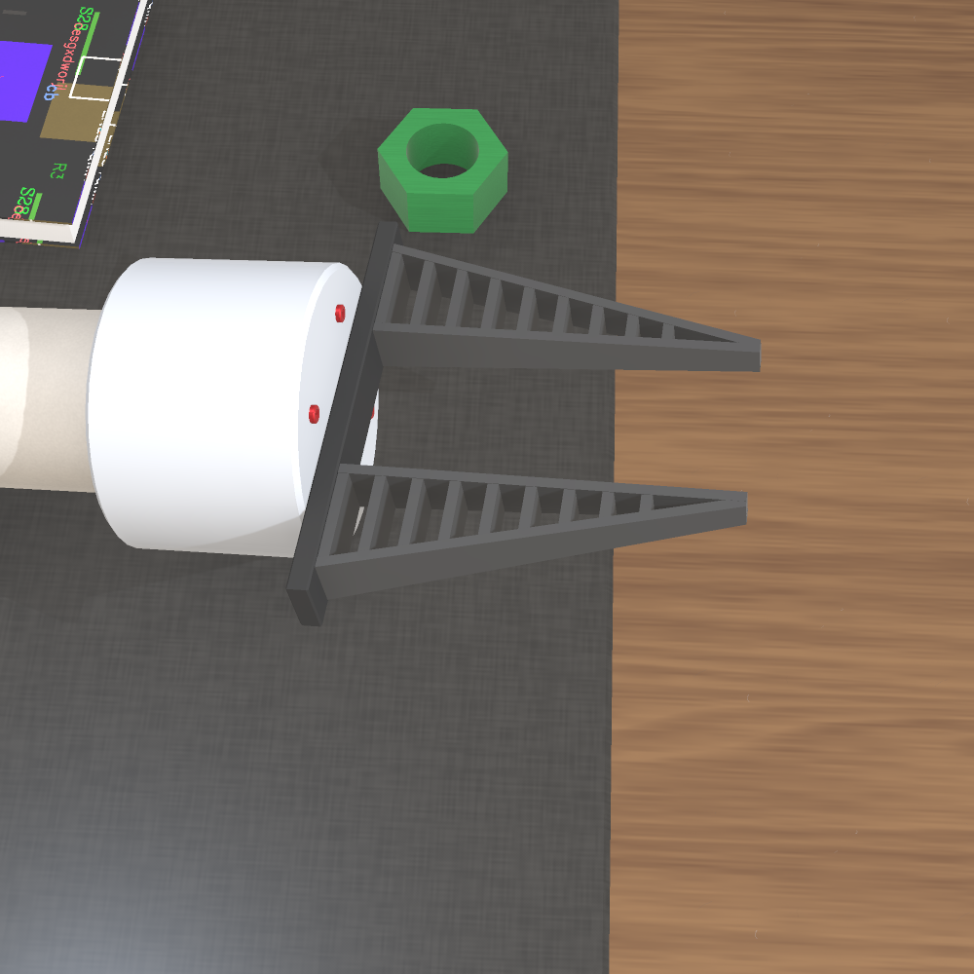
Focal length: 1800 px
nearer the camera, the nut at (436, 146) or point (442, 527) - Point (442, 527)
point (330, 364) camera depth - 48 cm
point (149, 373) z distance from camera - 46 cm
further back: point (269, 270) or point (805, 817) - Point (805, 817)
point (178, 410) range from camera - 46 cm
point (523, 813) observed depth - 51 cm
